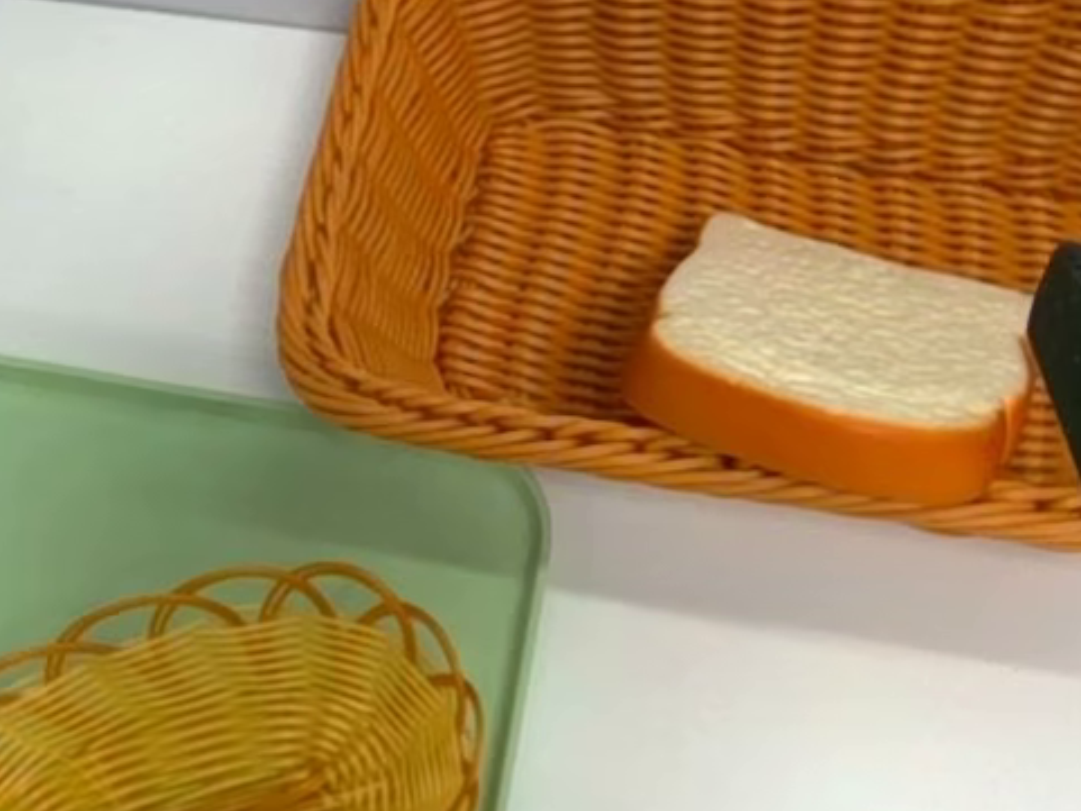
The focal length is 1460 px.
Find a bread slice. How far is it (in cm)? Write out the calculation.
Pixel: (830, 360)
Opposite edges: (656, 317), (1021, 415)
Apparent size = √((1021 − 656)² + (415 − 317)²) = 378 px
Physical size ≈ 9.6 cm
Distance from the camera = focal length × physical size / apparent size = 1460 × 9.6 / 378 = 37.1 cm
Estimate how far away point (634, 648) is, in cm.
45.6
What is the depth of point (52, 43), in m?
0.587
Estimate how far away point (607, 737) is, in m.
0.444
